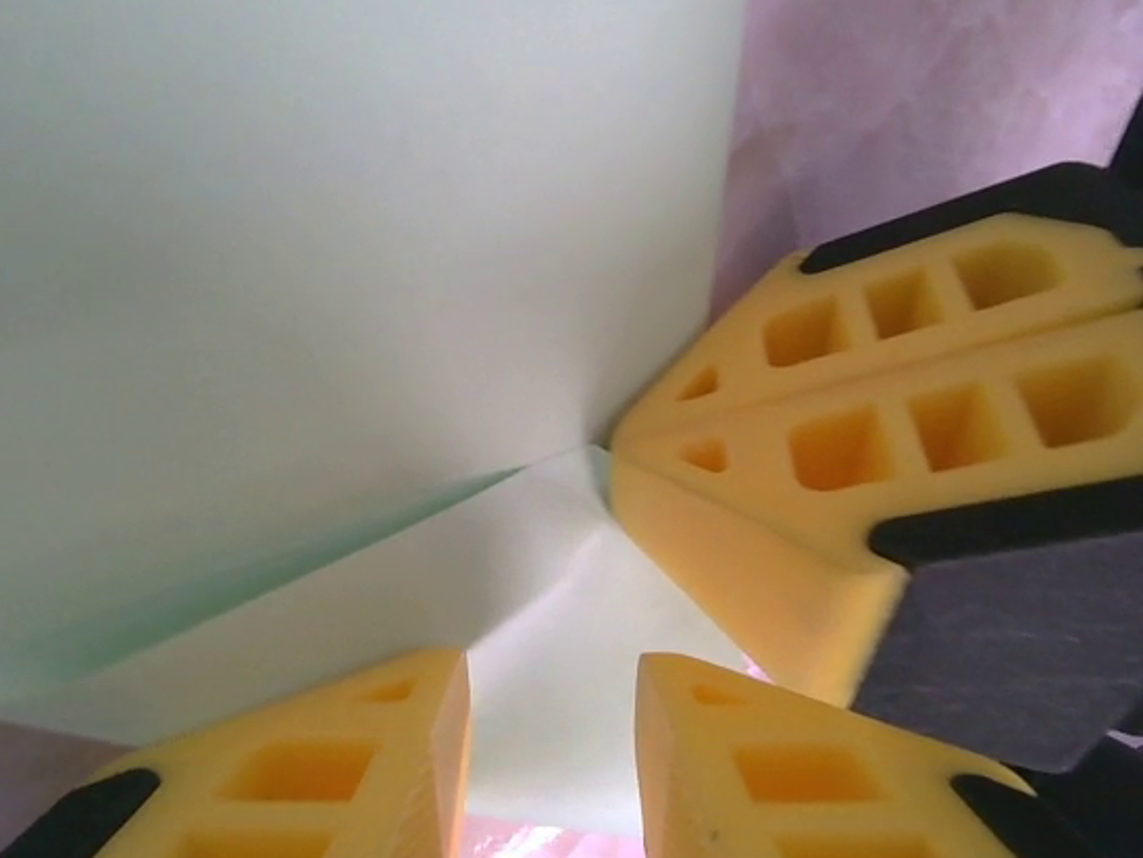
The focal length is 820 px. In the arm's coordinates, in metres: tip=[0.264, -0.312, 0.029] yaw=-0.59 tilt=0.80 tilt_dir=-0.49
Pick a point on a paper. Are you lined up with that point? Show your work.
Paper: at (521, 575)
Spot straight below the gripper: (497, 649)
Gap right in the image ~ 0.004 m
Gap up in the image ~ 0.009 m
Image right, in the arm's axes = (cos(yaw), sin(yaw)) = (cos(-0.59), sin(-0.59)) = (0.831, -0.556)
Image up, in the arm's axes = (-sin(yaw), cos(yaw)) = (0.556, 0.831)
Move = gap right * image right + gap up * image up = 0.004 * (0.831, -0.556) + 0.009 * (0.556, 0.831) = (0.008, 0.005) m
Goal = tip + move = (0.264, -0.312) + (0.008, 0.005) = (0.272, -0.307) m
Distance to move = sqrt(0.008**2 + 0.005**2) = 0.009 m
Lined up (within 0.02 m)? 0.009 < 0.02, so yes
